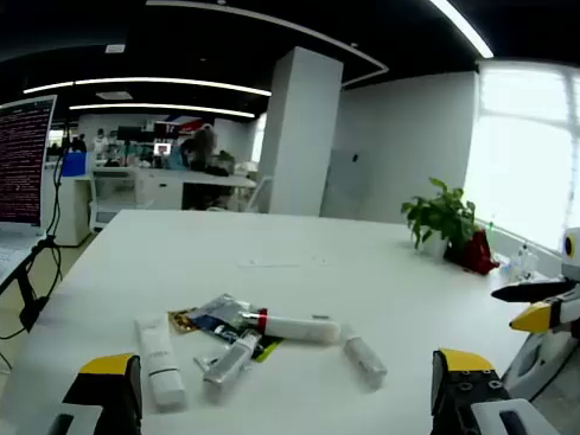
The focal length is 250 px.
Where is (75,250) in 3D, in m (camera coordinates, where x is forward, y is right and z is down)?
(1.788, -2.116, 0.267)

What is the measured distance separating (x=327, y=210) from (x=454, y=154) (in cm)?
235.3

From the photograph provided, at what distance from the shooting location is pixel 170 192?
87.03 inches

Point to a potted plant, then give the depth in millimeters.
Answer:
[441, 217], 924 millimeters

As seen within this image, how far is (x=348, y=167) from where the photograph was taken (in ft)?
12.614

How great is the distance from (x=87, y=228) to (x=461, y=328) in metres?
3.117

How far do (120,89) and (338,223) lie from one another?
19.428 feet

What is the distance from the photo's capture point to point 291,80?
9.075 feet

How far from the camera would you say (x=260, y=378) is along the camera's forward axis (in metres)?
0.290

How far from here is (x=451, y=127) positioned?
7.466 ft

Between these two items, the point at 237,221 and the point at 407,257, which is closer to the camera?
the point at 407,257

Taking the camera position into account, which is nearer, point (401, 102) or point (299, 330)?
point (299, 330)

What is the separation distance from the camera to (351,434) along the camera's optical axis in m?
0.208

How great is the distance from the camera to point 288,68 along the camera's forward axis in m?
2.819

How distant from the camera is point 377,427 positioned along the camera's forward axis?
21.7cm

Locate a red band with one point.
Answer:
[262, 321]

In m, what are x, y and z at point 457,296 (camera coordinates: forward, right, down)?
(0.623, 0.520, 0.232)

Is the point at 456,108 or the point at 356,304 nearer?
the point at 356,304

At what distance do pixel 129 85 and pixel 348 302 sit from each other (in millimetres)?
6153
